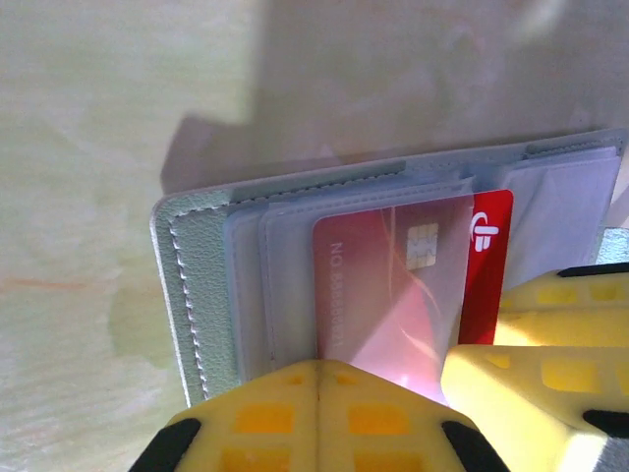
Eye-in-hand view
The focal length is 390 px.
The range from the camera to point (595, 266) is 11.4 centimetres.
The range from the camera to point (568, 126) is 12.5 centimetres.
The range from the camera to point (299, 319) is 8.6 centimetres.
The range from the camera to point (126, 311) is 7.4 centimetres.
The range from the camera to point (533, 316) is 10.6 centimetres.
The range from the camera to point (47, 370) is 7.0 centimetres.
